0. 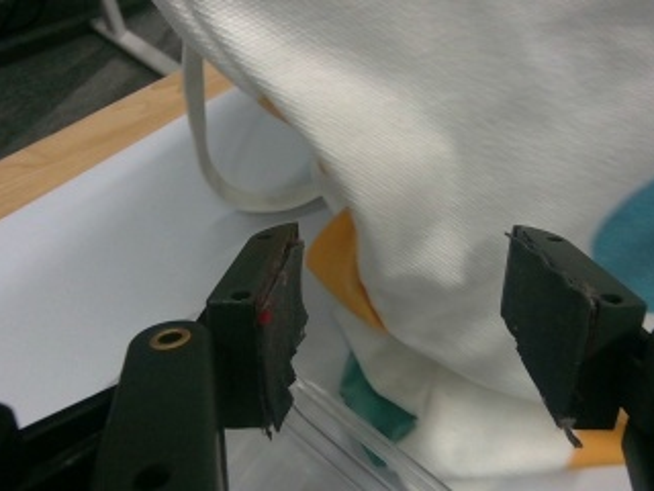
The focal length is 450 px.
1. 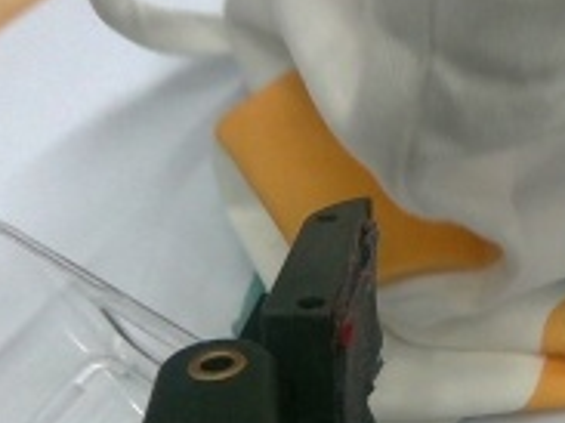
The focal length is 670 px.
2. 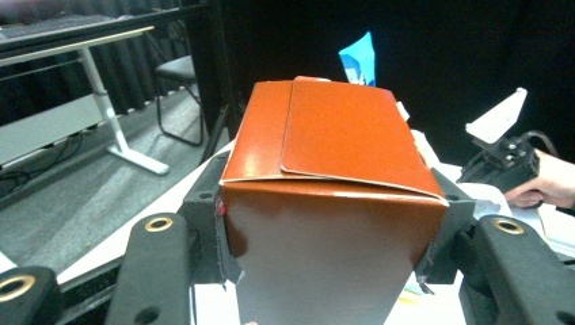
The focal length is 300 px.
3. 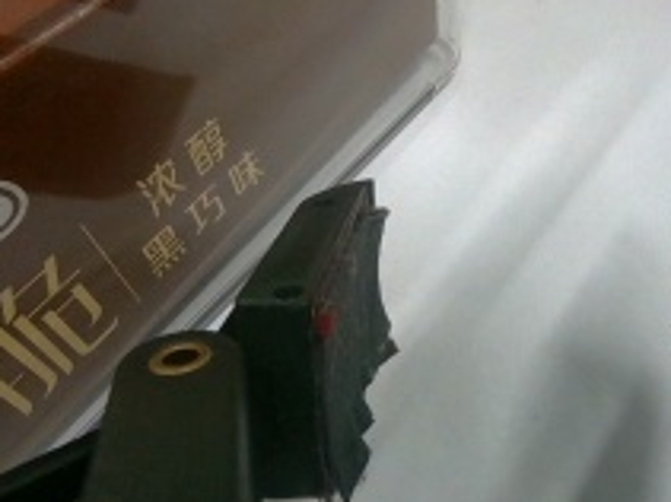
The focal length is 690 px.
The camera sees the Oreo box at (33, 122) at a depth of 8.4 cm.
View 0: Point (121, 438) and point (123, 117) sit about 37.5 cm from each other.
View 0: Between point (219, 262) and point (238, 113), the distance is 14.1 cm.
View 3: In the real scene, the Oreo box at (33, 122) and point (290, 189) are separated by 5.1 cm, point to point.
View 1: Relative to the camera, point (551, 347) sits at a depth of 18.8 cm.
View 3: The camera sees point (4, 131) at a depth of 8.2 cm.
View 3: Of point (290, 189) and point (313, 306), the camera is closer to point (313, 306).
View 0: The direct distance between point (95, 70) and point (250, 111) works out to 141.0 cm.
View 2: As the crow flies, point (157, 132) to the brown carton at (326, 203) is 216.0 cm.
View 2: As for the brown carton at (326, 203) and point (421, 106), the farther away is point (421, 106).
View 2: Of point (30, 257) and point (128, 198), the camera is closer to point (30, 257).
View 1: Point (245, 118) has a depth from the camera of 23.2 cm.
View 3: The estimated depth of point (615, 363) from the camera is 11.3 cm.
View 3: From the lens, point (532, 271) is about 12.5 cm away.
